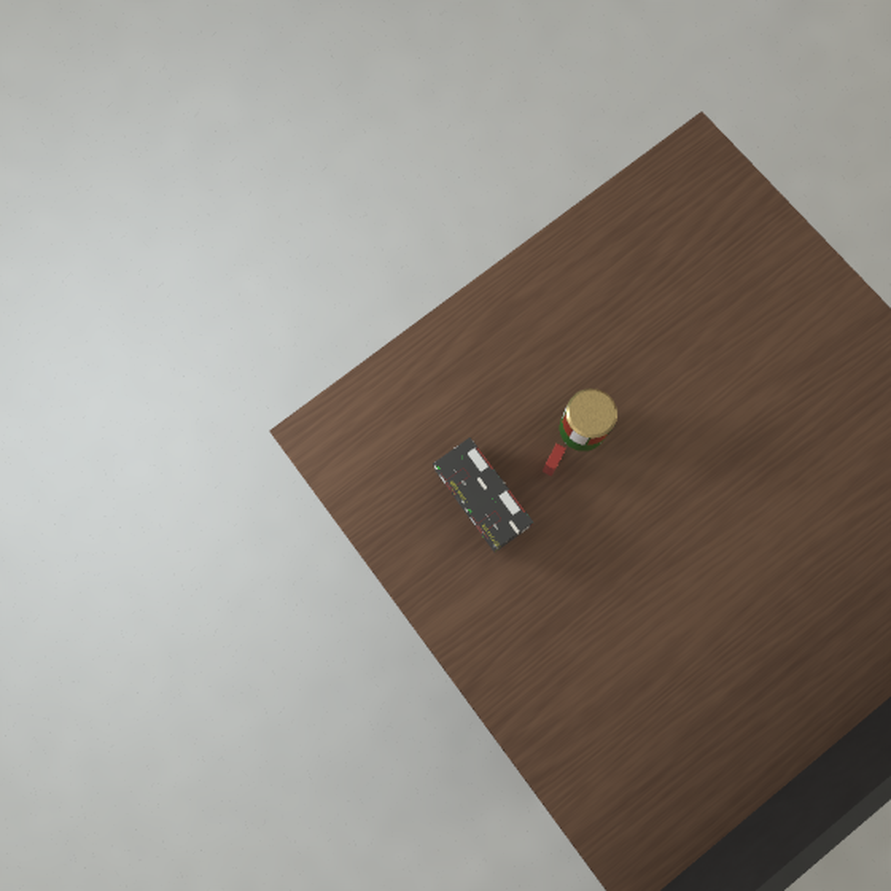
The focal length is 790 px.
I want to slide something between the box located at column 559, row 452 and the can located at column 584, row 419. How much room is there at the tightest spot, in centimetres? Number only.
2

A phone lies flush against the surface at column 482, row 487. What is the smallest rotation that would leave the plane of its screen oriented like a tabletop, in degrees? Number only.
0

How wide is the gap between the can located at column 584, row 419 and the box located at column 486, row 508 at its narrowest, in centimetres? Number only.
12

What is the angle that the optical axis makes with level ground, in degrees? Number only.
78

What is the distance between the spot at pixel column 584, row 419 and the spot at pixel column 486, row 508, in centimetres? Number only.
19

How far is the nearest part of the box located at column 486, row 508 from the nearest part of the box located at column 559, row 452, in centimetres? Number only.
7

